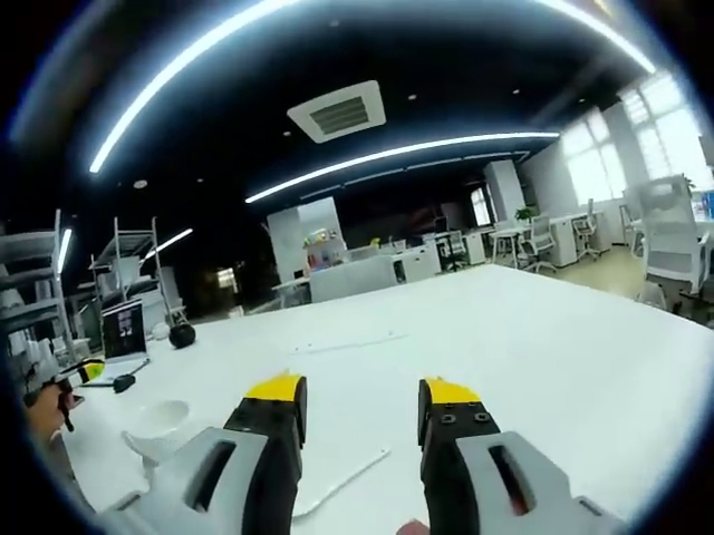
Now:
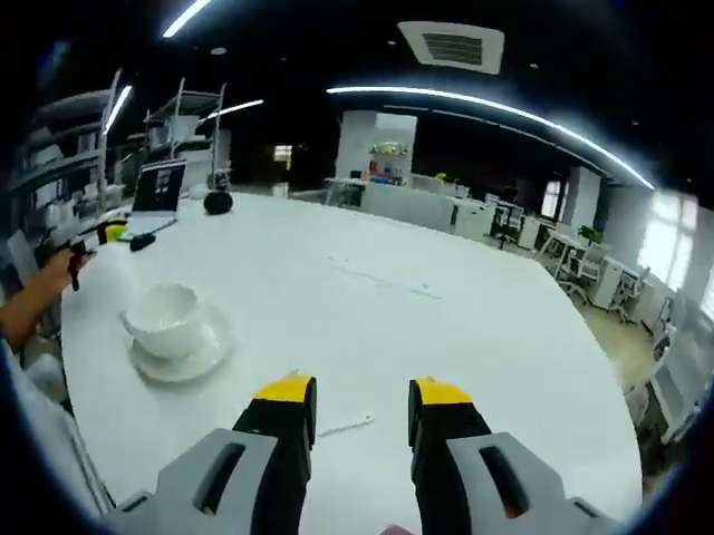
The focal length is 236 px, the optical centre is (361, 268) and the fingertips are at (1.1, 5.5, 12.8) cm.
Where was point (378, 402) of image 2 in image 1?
[386, 436]
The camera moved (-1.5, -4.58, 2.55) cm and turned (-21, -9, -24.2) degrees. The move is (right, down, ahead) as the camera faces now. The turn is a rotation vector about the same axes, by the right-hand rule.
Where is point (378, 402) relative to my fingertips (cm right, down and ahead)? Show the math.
Same point in image 1: (386, 436)
Lens distortion: too large to triangulate
Estimated depth ≈ 22.4 cm
Right of the camera ≈ 1.9 cm
Down from the camera ≈ 14.5 cm
From the fingertips = (right, down, depth) - fingertips = (1.9, 14.5, 22.4) - (1.1, 5.5, 12.8) = (0.8, 9.0, 9.6) cm
If I closed now, would that point be between the fingertips? no
